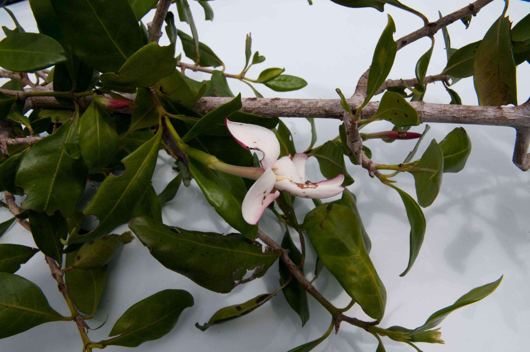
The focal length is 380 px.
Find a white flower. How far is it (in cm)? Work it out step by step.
Location: (277, 171)
Edges: (225, 123), (328, 197)
Span in pixels = √((328 - 225)² + (197 - 123)²) = 127 px
Real span ≈ 6.5 cm
Distance from the camera = focal length · real span / span in pixels = 380 · 6.5 / 127 = 19.4 cm
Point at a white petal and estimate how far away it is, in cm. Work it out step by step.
Location: (308, 189)
Edges: (274, 186), (343, 190)
Span in pixels = √((343 - 274)² + (190 - 186)²) = 69 px
Real span ≈ 3.5 cm
Distance from the camera = focal length · real span / span in pixels = 380 · 3.5 / 69 = 19.3 cm
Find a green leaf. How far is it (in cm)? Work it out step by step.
Location: (203, 253)
Edges: (129, 227), (266, 270)
Span in pixels = √((266 - 129)² + (270 - 227)²) = 144 px
Real span ≈ 8.9 cm
Distance from the camera = focal length · real span / span in pixels = 380 · 8.9 / 144 = 23.5 cm
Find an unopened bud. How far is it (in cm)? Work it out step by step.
Location: (110, 102)
Edges: (94, 98), (127, 106)
Span in pixels = √((127 - 94)² + (106 - 98)²) = 34 px
Real span ≈ 2.2 cm
Distance from the camera = focal length · real span / span in pixels = 380 · 2.2 / 34 = 24.6 cm
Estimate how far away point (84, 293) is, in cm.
31.1
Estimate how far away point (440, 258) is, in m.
0.348
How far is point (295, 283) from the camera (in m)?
0.298
